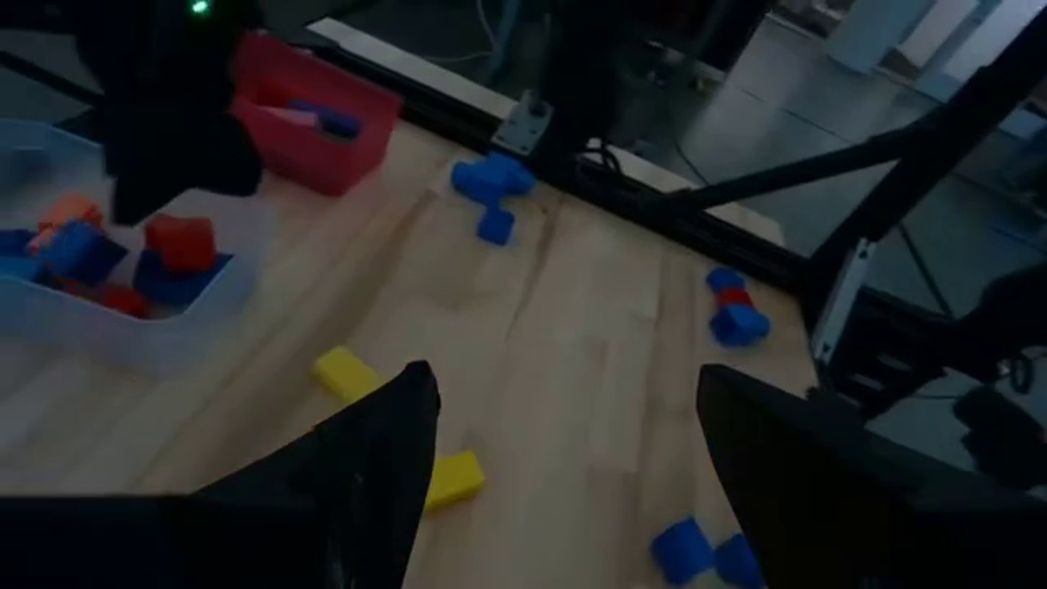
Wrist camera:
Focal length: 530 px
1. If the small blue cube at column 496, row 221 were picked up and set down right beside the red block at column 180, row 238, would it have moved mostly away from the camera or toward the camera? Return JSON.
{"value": "toward the camera"}
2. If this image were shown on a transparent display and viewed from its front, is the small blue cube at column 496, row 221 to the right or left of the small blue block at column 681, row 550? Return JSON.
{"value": "left"}
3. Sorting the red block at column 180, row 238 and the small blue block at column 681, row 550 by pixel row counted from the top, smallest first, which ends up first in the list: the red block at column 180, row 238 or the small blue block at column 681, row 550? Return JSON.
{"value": "the red block"}
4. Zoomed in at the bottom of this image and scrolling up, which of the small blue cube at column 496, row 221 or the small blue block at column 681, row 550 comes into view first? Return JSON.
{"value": "the small blue block"}
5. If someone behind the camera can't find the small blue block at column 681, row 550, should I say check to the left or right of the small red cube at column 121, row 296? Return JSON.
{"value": "right"}
